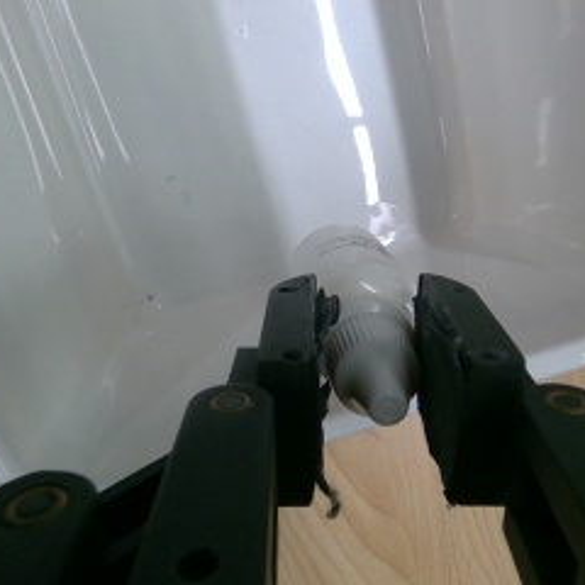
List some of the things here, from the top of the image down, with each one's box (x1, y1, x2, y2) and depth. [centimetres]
1. black plastic part: [414, 273, 534, 505]; 9.4 cm
2. black plastic part: [232, 275, 336, 507]; 11.2 cm
3. black plastic part: [129, 385, 278, 585]; 6.8 cm

